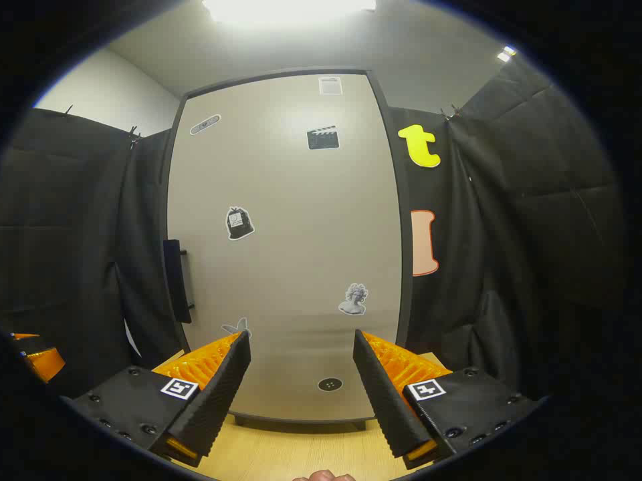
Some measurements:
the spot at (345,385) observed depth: 21 cm
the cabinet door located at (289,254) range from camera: 21 cm
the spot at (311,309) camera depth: 21 cm
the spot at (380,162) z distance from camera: 20 cm
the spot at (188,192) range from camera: 21 cm
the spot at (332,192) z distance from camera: 21 cm
